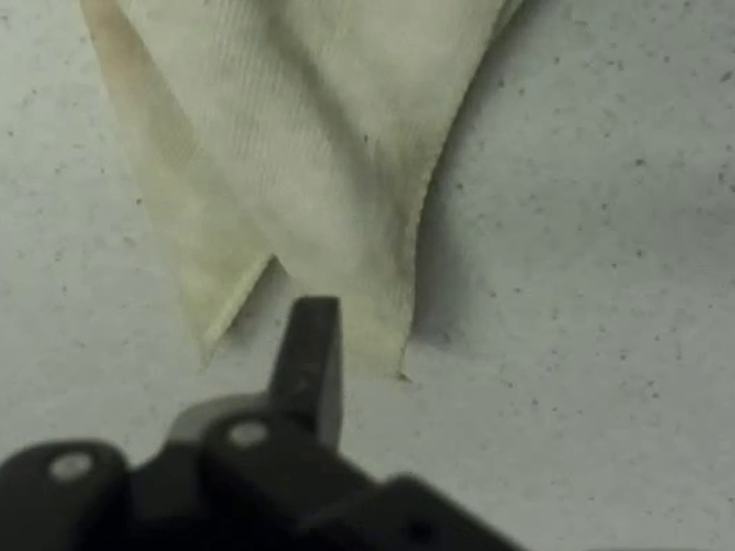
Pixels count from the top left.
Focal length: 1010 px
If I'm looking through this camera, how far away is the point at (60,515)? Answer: 4.1 in, roughly.
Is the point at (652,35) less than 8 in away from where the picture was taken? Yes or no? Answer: no
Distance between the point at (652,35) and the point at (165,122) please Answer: It comes to 5.8 in.
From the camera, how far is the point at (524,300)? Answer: Its depth is about 13.3 in.
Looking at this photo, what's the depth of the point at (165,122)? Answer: About 12.3 in.
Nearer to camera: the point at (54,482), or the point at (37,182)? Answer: Closer: the point at (54,482)
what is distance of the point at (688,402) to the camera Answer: Roughly 13.9 in.
